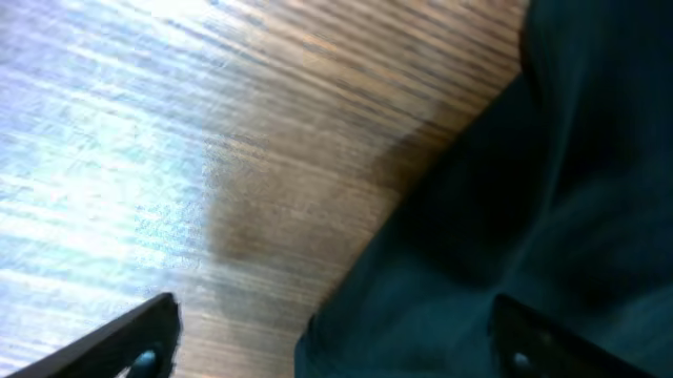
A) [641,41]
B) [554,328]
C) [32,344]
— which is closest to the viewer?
[554,328]

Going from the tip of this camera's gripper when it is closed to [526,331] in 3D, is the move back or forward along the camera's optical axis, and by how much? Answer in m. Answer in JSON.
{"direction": "back", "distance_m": 0.018}

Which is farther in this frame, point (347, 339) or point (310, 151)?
point (347, 339)

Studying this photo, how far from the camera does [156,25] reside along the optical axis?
84 millimetres

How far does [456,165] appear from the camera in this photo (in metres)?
0.10

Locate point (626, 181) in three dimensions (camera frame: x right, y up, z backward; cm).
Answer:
(9.4, 0.3, -11.0)

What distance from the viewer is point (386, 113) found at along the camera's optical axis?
9.7cm

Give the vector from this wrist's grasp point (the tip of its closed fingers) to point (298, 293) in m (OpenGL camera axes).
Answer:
(-0.013, -0.003, -0.026)

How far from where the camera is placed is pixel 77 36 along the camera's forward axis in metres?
0.08

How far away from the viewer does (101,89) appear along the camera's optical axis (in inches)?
3.53

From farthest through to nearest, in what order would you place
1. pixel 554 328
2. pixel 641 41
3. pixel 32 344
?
pixel 32 344, pixel 641 41, pixel 554 328

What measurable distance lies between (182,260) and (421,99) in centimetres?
9.1

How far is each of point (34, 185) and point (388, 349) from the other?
0.13 metres

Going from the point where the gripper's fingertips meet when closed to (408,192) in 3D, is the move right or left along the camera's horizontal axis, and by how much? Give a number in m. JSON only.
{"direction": "right", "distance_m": 0.023}

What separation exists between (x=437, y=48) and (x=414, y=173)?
0.118 ft

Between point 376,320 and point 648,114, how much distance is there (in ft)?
0.36

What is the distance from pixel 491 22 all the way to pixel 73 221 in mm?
134

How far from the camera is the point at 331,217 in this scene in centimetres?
10.9

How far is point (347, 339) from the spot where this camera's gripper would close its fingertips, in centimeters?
4.2

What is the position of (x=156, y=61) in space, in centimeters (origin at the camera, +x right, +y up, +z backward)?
(-4.7, 3.3, -8.8)

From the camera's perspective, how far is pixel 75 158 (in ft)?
0.32

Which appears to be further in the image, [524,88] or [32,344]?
[32,344]

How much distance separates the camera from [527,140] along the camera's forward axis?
100 millimetres

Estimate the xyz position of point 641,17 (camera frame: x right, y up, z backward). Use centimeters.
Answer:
(8.1, 4.6, -9.0)

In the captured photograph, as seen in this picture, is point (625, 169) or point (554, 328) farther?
point (625, 169)

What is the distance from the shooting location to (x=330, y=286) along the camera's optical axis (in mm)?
120

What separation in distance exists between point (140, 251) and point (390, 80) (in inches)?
3.73
